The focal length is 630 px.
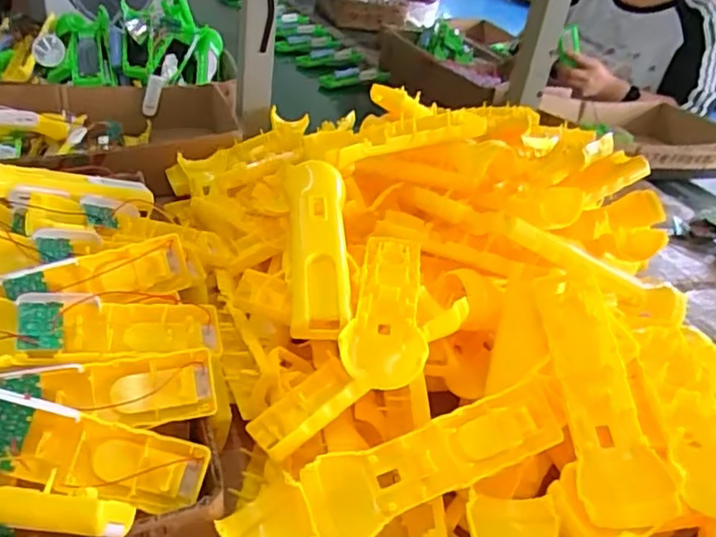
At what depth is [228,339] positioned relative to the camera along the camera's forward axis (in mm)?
494

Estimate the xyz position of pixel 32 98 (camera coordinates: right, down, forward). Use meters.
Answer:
(-0.465, -0.244, 0.860)

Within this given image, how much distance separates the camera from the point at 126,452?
355 mm

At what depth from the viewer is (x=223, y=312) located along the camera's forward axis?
51.0 centimetres

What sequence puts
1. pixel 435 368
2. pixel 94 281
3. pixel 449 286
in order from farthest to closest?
pixel 449 286 → pixel 435 368 → pixel 94 281

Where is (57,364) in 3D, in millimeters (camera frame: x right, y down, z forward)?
(-178, 56, 360)

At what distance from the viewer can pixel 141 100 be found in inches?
35.67

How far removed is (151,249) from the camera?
1.456 ft

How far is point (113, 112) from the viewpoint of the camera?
2.904ft

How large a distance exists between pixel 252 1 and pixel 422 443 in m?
0.573

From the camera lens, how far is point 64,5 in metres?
1.053

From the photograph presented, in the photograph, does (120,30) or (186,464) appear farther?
(120,30)

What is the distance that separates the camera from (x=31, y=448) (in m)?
0.332

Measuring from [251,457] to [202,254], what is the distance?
0.616 feet

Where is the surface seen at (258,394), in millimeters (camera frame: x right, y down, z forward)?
(-70, 89, 439)

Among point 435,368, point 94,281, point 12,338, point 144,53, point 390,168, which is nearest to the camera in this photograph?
point 12,338

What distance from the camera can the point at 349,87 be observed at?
4.287ft

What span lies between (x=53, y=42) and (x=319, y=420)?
0.768 m

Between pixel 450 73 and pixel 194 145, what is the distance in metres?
0.654

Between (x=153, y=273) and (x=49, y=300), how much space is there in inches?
3.27

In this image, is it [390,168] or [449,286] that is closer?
[449,286]

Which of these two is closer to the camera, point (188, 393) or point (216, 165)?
point (188, 393)
